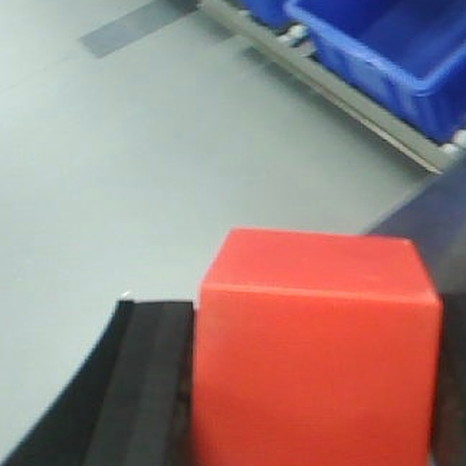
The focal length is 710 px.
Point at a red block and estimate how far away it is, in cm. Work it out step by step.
Pixel: (318, 327)
Edge pixels: (194, 365), (434, 383)
Size in pixels = sqrt((434 - 194)^2 + (383 - 365)^2) = 241 px
Physical size: about 3.6 cm
Distance = focal length * physical size / size in pixels = 710 * 3.6 / 241 = 10.6 cm
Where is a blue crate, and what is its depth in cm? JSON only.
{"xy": [430, 17], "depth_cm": 121.1}
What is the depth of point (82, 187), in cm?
146.9
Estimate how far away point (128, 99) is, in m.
1.58
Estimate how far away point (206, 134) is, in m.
1.46
